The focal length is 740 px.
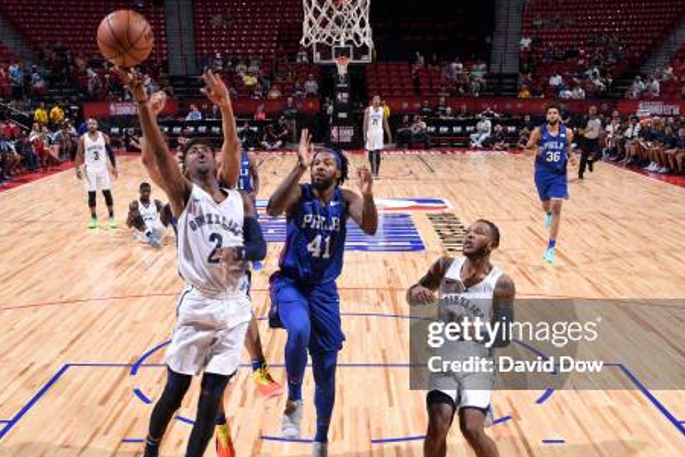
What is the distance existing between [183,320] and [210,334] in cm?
16

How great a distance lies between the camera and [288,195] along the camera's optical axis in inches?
169

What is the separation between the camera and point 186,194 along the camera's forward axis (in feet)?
12.6

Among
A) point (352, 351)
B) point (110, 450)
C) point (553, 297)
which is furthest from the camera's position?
point (553, 297)

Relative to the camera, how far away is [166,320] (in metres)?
7.40

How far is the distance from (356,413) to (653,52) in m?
27.0

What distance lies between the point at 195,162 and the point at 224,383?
117 centimetres

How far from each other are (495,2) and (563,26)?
2941 millimetres

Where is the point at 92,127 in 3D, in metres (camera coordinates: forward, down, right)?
(10.97, -1.51, -3.73)

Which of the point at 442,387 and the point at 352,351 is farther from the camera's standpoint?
the point at 352,351

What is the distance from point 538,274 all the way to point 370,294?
2.22 meters

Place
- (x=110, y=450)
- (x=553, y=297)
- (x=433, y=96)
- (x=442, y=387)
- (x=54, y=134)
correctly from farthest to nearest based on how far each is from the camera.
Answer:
(x=433, y=96), (x=54, y=134), (x=553, y=297), (x=110, y=450), (x=442, y=387)

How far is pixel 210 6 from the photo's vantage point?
99.5 feet

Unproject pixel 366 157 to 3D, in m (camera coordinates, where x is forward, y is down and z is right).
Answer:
(21.86, -2.08, 0.69)

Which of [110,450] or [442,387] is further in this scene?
[110,450]

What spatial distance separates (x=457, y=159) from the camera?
21838 millimetres

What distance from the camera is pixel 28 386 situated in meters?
5.76

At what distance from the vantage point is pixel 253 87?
26.1 metres

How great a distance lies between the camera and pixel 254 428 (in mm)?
5102

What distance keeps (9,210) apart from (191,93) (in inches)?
592

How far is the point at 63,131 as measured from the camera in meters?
21.4

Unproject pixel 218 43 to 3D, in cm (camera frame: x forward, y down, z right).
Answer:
(2940, -735, -493)

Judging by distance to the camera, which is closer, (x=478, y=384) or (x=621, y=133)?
(x=478, y=384)
